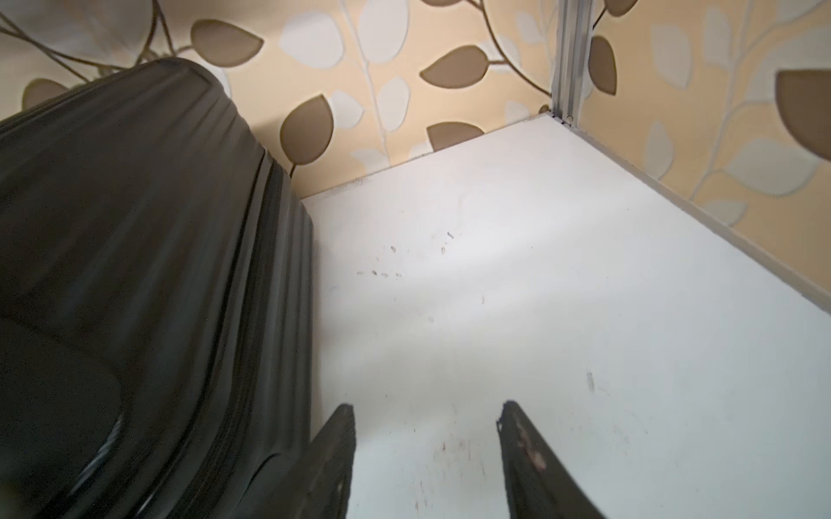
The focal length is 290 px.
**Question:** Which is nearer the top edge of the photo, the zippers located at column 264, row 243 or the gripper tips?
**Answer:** The zippers located at column 264, row 243

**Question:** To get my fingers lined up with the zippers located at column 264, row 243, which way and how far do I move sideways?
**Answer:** Left: 141 mm

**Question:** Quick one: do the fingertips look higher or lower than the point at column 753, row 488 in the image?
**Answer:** Higher

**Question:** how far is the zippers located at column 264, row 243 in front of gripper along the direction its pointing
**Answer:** About 172 mm

